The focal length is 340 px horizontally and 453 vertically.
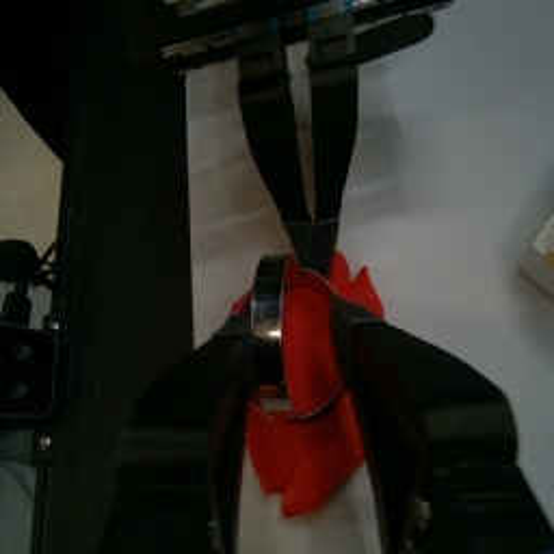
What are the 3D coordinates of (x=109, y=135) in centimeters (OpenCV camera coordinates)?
(-14.0, -8.7, 27.9)

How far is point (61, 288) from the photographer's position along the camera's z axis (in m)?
0.245

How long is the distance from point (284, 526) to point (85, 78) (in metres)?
0.323

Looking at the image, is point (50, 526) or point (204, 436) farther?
point (50, 526)

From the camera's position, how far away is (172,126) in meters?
0.266

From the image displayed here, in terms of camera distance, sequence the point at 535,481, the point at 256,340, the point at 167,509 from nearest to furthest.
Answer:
the point at 167,509 < the point at 256,340 < the point at 535,481

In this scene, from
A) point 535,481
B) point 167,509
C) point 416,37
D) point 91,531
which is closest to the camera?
point 167,509

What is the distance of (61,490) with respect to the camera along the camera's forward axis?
0.204m

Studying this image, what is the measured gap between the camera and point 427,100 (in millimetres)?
220

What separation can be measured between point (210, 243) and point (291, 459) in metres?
0.115

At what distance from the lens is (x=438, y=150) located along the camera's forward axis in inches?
8.20

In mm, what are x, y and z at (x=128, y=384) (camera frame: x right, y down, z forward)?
(-94, 51, 212)

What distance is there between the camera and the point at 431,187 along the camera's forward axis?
202mm

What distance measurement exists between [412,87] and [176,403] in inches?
8.62

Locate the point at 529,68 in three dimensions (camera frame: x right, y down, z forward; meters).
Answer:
(0.156, -0.097, 0.210)

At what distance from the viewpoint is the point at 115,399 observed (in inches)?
8.32

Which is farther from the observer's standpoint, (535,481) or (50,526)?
(50,526)

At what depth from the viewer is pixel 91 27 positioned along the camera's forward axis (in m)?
0.329

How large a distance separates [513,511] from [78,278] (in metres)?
0.264

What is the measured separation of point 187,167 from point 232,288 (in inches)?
3.34

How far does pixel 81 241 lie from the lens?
254mm

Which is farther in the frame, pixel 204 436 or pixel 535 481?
pixel 535 481

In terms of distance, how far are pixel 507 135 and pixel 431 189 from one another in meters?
0.051
